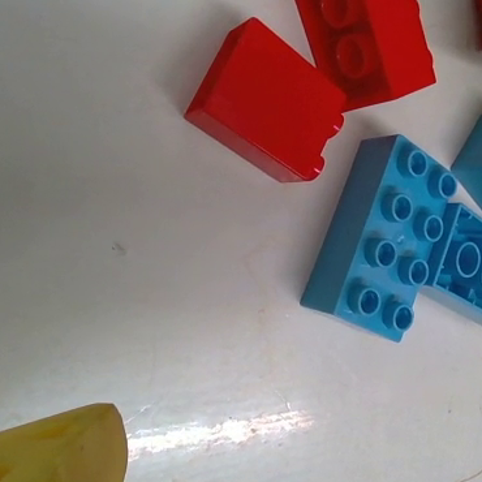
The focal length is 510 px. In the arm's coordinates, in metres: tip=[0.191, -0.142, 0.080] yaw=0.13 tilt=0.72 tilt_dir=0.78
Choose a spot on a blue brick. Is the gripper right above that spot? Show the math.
Blue brick: at (370, 271)
Spot straight below the gripper: (174, 353)
Offset right in the image ~ 0.058 m
Offset up in the image ~ 0.022 m
Image right, in the arm's axes = (cos(yaw), sin(yaw)) = (cos(0.13), sin(0.13)) = (0.992, 0.130)
Image up, in the arm's axes = (-sin(yaw), cos(yaw)) = (-0.130, 0.992)
Move = offset right * image right + offset up * image up = 0.058 * (0.992, 0.130) + 0.022 * (-0.130, 0.992) = (0.055, 0.029) m
Goal = tip + move = (0.191, -0.142) + (0.055, 0.029) = (0.246, -0.113) m
Distance to move = sqrt(0.055**2 + 0.029**2) = 0.062 m
Lined up (within 0.02 m)? 0.062 >= 0.02, so no
